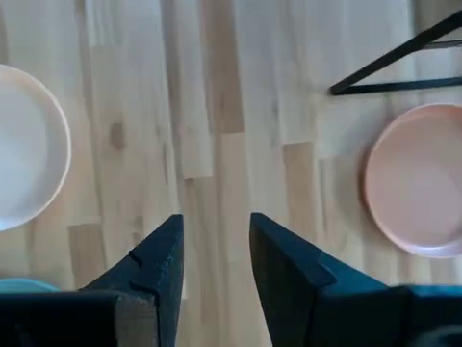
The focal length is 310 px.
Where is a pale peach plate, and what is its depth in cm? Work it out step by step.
Location: (428, 165)
Endpoints: (427, 105), (427, 255)
Span in the image = 255 - 105 = 150 px
Real span ≈ 18.7 cm
Distance = focal length * real span / span in the image = 310 * 18.7 / 150 = 38.6 cm
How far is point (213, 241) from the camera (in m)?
0.38
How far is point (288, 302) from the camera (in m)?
0.07
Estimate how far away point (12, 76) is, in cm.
35.2
